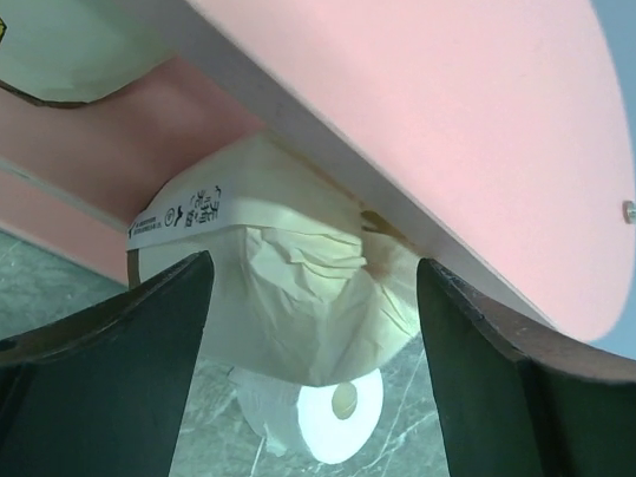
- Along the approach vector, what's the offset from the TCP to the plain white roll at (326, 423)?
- 4 centimeters
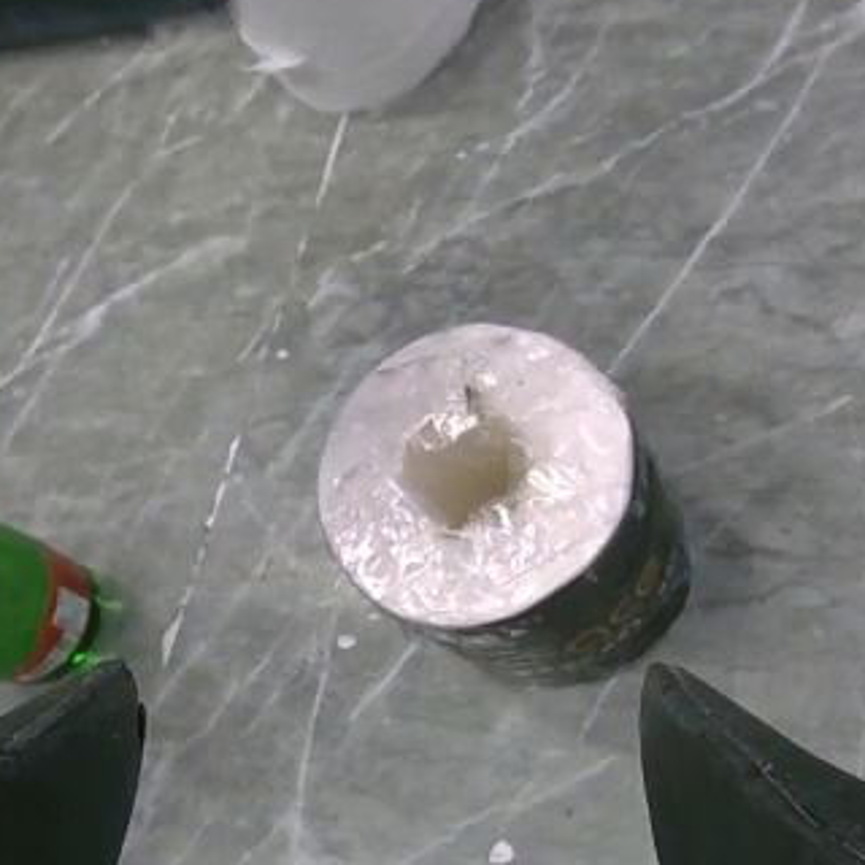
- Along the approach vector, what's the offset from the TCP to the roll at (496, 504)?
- 13 centimeters
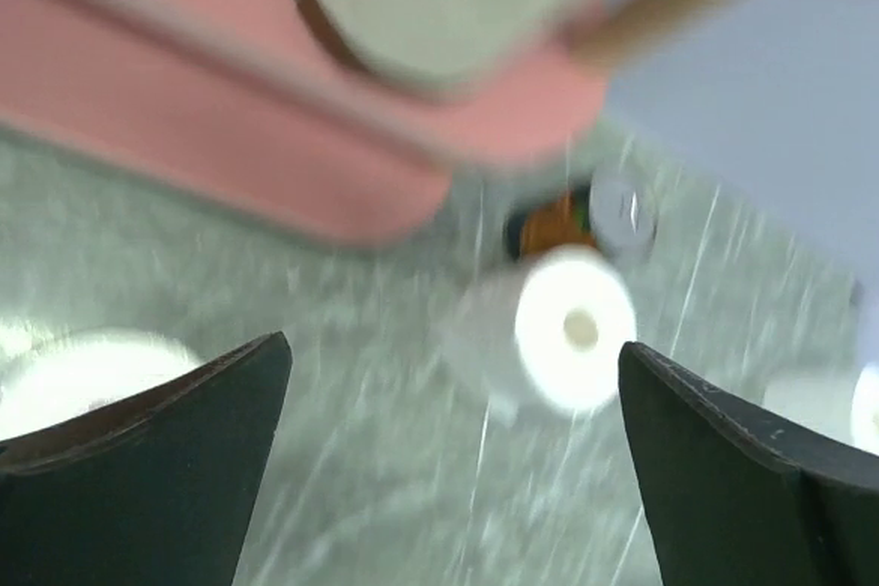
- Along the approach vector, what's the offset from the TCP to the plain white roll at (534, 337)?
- 14 centimeters
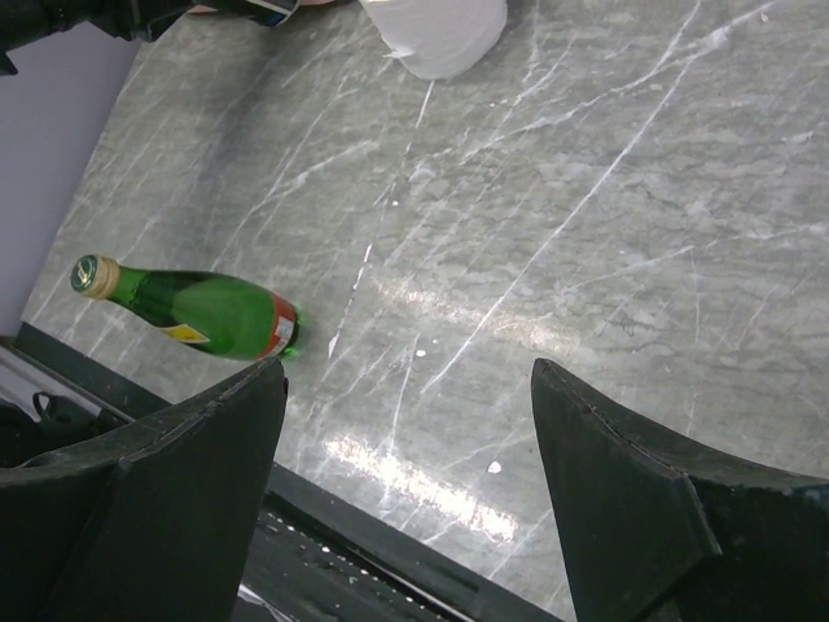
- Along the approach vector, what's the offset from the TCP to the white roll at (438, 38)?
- 37 centimeters
